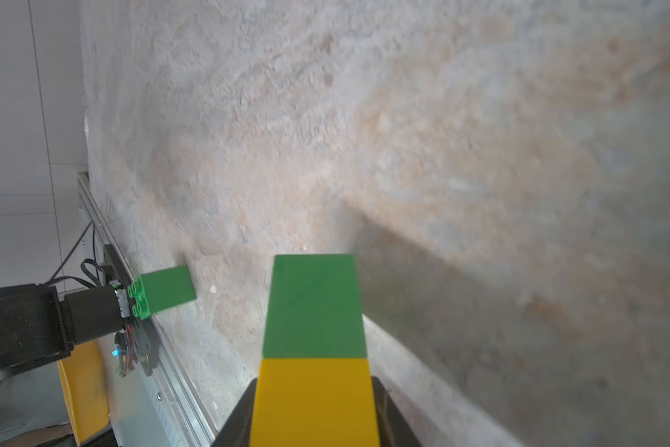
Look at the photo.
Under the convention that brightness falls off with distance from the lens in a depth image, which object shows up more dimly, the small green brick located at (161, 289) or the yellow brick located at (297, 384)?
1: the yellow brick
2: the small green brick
2
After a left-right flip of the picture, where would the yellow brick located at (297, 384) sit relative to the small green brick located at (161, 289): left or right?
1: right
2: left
2
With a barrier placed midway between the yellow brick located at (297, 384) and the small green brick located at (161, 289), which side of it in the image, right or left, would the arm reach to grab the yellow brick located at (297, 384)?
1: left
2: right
2
